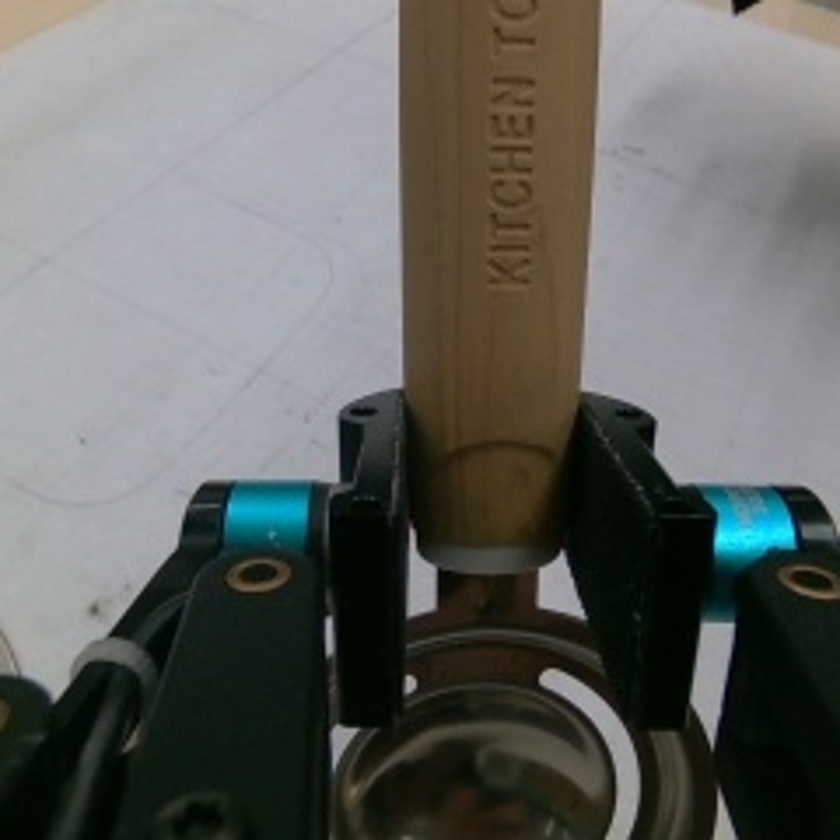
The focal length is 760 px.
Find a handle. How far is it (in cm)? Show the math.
Pixel: (491, 211)
Endpoints: (404, 287), (586, 287)
Size in the image = 586 − 404 = 182 px
True size ≈ 2.2 cm
Distance = focal length × true size ÷ size in the image = 760 × 2.2 ÷ 182 = 9.2 cm
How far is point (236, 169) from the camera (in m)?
0.331
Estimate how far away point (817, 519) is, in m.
0.076
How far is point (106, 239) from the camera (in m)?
0.297
